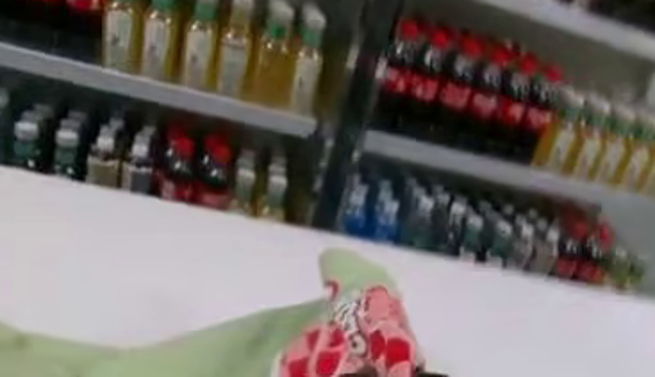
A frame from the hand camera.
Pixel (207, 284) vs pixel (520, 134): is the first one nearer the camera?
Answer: yes
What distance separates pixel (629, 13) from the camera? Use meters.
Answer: about 1.32 m
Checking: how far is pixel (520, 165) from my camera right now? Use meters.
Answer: about 1.39 m
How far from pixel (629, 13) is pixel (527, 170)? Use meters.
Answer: about 0.42 m
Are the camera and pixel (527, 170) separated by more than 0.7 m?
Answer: yes
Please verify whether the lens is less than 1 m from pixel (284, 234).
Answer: yes
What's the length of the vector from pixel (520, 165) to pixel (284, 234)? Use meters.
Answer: about 0.98 m
